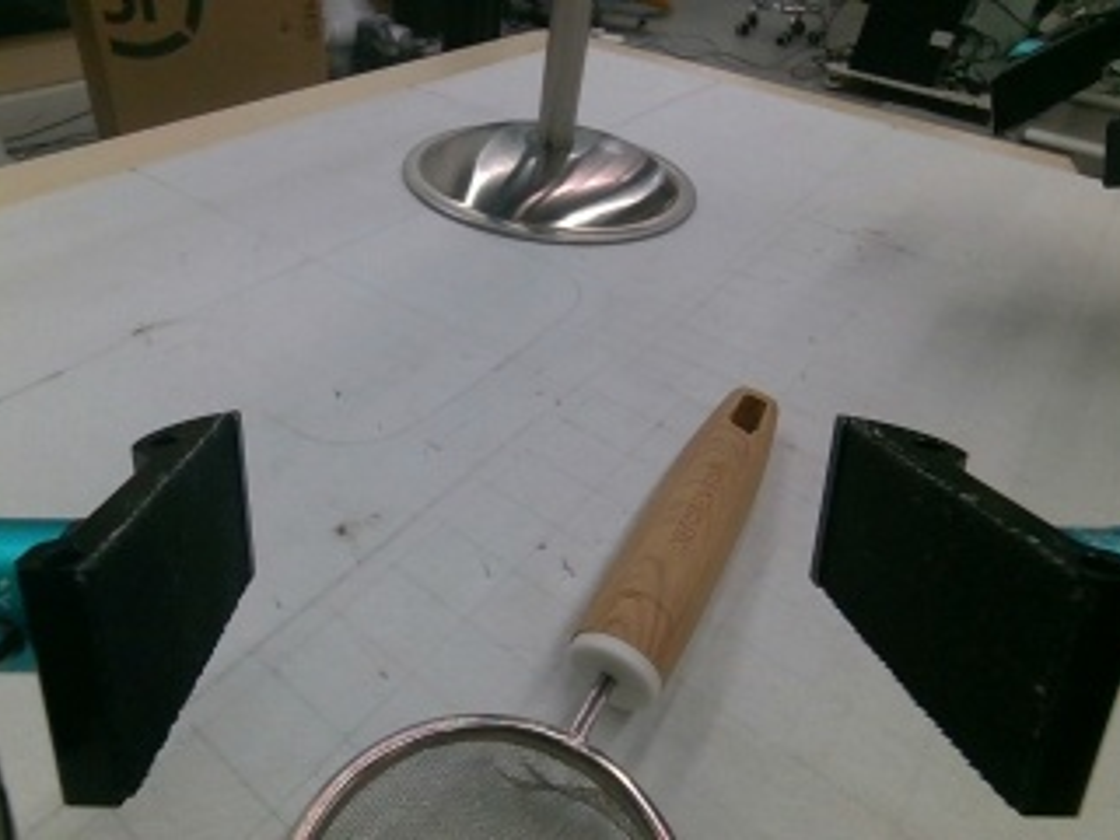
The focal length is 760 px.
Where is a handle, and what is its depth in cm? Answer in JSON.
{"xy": [642, 621], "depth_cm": 16.0}
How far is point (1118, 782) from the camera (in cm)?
16.1
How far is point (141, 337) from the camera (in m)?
0.262
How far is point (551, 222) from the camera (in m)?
0.341
